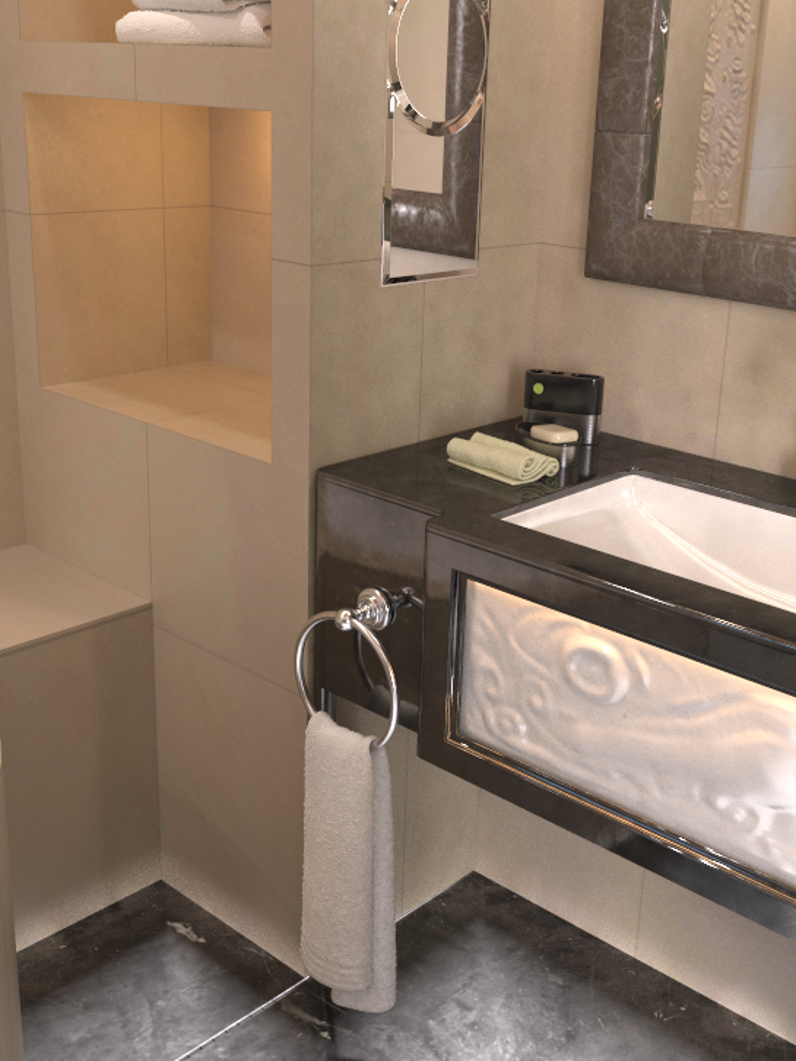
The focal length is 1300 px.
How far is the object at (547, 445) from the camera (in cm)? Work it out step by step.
Opposite edges: (516, 425), (576, 459)
Real size ≈ 10.2 cm
Size in pixels = √((576 - 516)² + (459 - 425)²) = 69 px
Distance = focal length × real size / size in pixels = 1300 × 10.2 / 69 = 192.2 cm
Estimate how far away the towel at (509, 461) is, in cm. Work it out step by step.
Opposite edges: (449, 440), (553, 475)
Real size ≈ 15.7 cm
Size in pixels = √((553 - 449)² + (475 - 440)²) = 110 px
Distance = focal length × real size / size in pixels = 1300 × 15.7 / 110 = 185.5 cm
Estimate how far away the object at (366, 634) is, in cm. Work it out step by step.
Opposite edges: (363, 591), (380, 748)
Real size ≈ 21.7 cm
Size in pixels = √((380 - 363)² + (748 - 591)²) = 158 px
Distance = focal length × real size / size in pixels = 1300 × 21.7 / 158 = 178.5 cm
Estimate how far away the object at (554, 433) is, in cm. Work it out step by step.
Opposite edges: (529, 431), (578, 436)
Real size ≈ 7.3 cm
Size in pixels = √((578 - 529)² + (436 - 431)²) = 49 px
Distance = focal length × real size / size in pixels = 1300 × 7.3 / 49 = 193.7 cm
